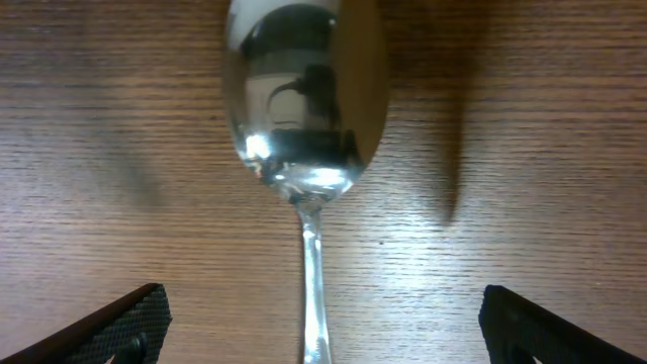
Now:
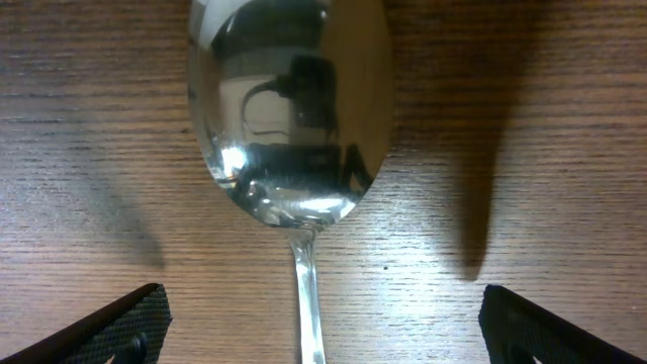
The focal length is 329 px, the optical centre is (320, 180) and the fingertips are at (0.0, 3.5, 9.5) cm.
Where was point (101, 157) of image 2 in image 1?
[140, 139]
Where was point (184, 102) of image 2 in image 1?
[215, 94]
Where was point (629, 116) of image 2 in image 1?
[585, 113]
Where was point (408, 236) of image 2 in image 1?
[401, 214]
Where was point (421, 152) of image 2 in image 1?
[412, 139]
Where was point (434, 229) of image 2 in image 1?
[423, 208]
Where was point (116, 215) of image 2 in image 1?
[148, 191]
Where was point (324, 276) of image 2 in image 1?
[327, 250]
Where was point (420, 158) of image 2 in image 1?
[411, 145]
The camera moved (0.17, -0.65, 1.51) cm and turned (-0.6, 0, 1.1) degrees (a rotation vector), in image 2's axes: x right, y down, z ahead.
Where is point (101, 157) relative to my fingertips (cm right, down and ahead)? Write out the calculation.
Match in image 1: (140, 139)
Lens distortion: small
With the camera's turn undone = (140, 139) rotated by (0.6, 0, -1.1) degrees = (139, 139)
Disparity in x = 139 - 101 = 38 px
Pixels from centre = 139 - 320 = -181 px
Depth = (focal length × move right - pixels from centre × move ahead) / disparity = (329 × 0.17 - (-181) × 1.51) / 38 = (55.93 - (-273.31)) / 38 = 329.24 / 38 = 8.7 cm
Right of the camera = (x - centre x) × depth / focal length = (101 - 320) × 8.7 / 329 = -5.8 cm
Down from the camera = (y - centre y) × depth / focal length = (157 - 180) × 8.7 / 329 = -0.6 cm
From the fingertips = (right, down, depth) - fingertips = (-5.8, -0.6, 8.7) - (0.0, 3.5, 9.5) = (-5.8, -4.1, -0.8) cm
Would the fingertips close on that exact spot? no
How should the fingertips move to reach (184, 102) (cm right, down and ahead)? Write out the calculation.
Match in image 1: (215, 94)
Lens distortion: small
With the camera's turn undone = (215, 94) rotated by (0.6, 0, -1.1) degrees = (213, 92)
Disparity in x = 213 - 184 = 29 px
Pixels from centre = 213 - 320 = -107 px
Depth = (focal length × move right - pixels from centre × move ahead) / disparity = (329 × 0.17 - (-107) × 1.51) / 29 = (55.93 - (-161.57)) / 29 = 217.5 / 29 = 7.5 cm
Right of the camera = (x - centre x) × depth / focal length = (184 - 320) × 7.5 / 329 = -3.1 cm
Down from the camera = (y - centre y) × depth / focal length = (102 - 180) × 7.5 / 329 = -1.8 cm
From the fingertips = (right, down, depth) - fingertips = (-3.1, -1.8, 7.5) - (0.0, 3.5, 9.5) = (-3.1, -5.3, -2.0) cm
Would the fingertips close on that exact spot? no
